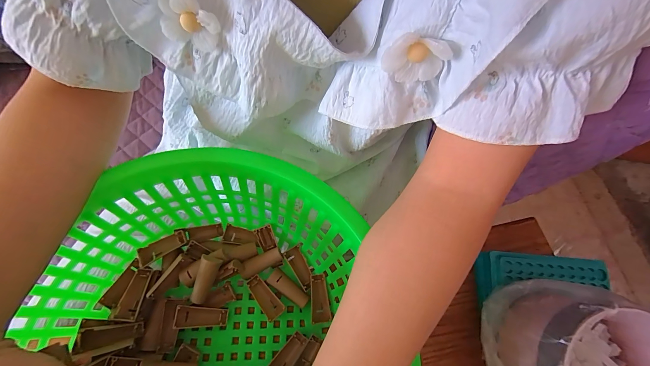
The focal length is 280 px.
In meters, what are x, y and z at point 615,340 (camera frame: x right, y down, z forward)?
(0.280, 0.153, 0.270)

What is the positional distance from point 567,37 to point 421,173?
0.116m

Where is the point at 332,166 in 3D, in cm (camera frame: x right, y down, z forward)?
(0.8, -1.9, 31.9)

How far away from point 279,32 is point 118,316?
0.978 ft

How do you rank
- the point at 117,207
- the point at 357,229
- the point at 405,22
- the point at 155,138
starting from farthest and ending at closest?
the point at 155,138 > the point at 117,207 > the point at 357,229 > the point at 405,22

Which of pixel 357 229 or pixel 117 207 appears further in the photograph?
pixel 117 207

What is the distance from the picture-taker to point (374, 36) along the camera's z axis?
19.0 cm

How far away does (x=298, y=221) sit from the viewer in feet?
0.963

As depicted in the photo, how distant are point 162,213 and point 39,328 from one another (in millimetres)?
128

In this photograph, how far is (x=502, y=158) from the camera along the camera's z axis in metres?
0.187

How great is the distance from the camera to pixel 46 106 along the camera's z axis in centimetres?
21.0

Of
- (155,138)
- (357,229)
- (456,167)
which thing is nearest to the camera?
(456,167)

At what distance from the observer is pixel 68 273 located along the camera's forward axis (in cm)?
25.2

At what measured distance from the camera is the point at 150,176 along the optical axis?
25.3 centimetres

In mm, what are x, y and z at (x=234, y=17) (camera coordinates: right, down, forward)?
(-59, -109, 184)

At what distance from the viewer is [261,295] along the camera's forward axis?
0.305 metres

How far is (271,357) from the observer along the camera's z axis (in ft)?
0.952

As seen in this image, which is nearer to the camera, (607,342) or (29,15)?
(29,15)

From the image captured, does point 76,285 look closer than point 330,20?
No

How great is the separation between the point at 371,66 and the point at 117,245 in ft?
0.960

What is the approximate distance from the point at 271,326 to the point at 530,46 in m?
0.320

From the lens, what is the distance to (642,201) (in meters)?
0.969

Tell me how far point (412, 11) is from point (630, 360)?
363 mm
